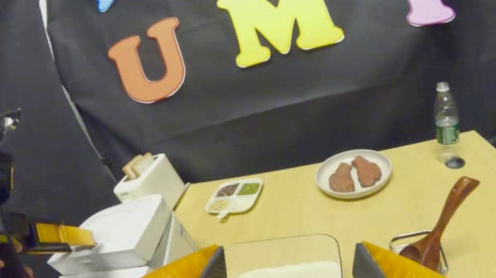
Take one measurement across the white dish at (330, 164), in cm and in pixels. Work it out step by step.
Real size ≈ 21.0 cm
Edges: (316, 183), (391, 165)
Size in the image = √((391 − 316)² + (183 − 165)²) = 77 px
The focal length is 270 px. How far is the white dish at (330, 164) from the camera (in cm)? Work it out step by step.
Distance = focal length × real size ÷ size in the image = 270 × 21.0 ÷ 77 = 73.6 cm
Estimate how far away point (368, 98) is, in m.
0.818
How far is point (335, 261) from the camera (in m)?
0.429
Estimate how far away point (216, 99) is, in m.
0.888
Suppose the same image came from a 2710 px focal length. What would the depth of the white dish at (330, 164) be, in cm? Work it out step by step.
Distance = focal length × real size ÷ size in the image = 2710 × 21.0 ÷ 77 = 739.1 cm
